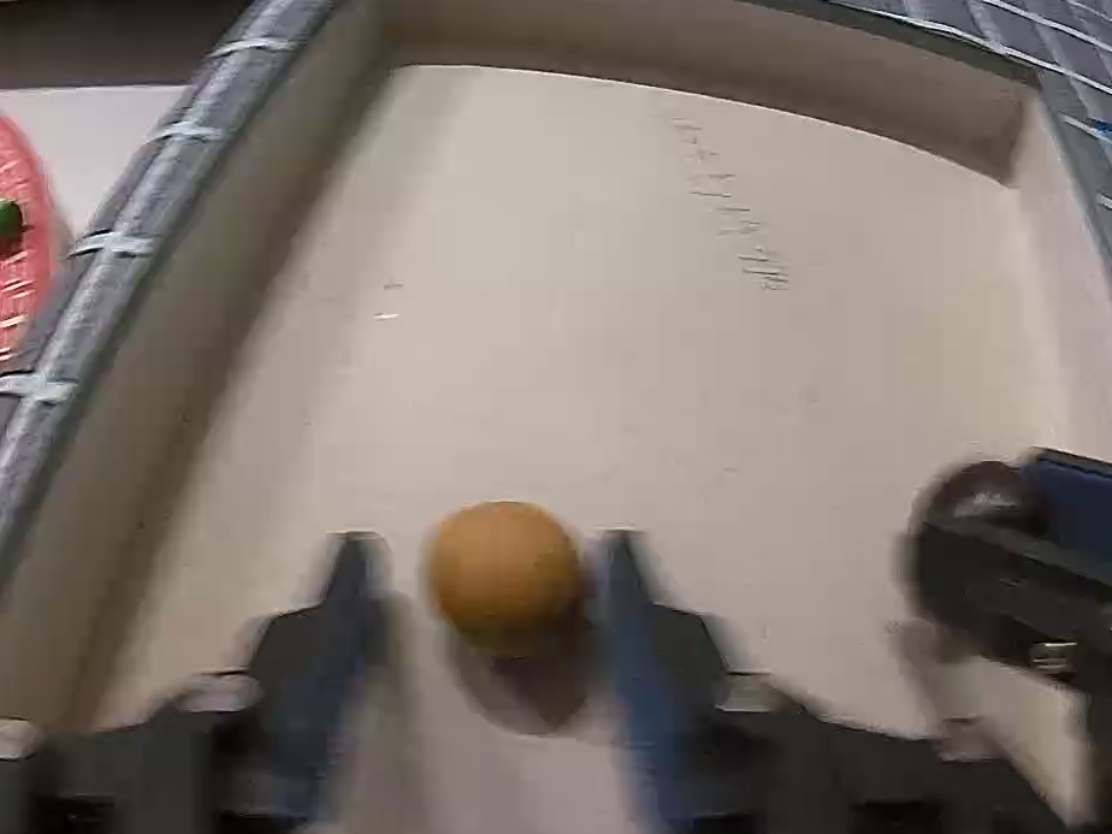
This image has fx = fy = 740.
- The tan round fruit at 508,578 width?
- 0.9 in
